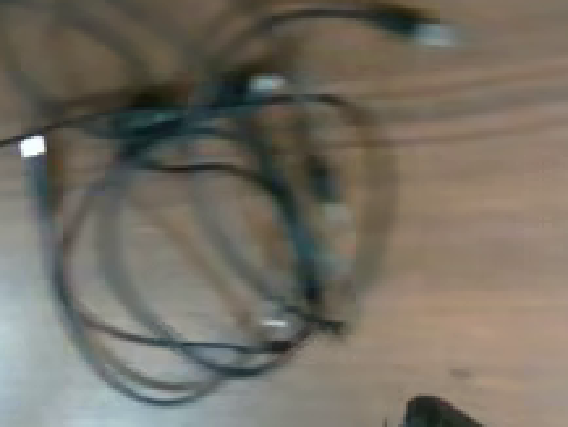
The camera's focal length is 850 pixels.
pixel (354, 87) ↔ pixel (514, 168) distance (cm) = 7
camera range to pixel (514, 168) (cm) = 35
pixel (412, 197) depth (cm) = 36
pixel (383, 45) depth from viewpoint (cm) = 34
Distance (pixel (184, 103), pixel (383, 45)) (cm) = 9
pixel (184, 103) depth (from camera) (cm) = 38
pixel (532, 58) camera range (cm) = 33
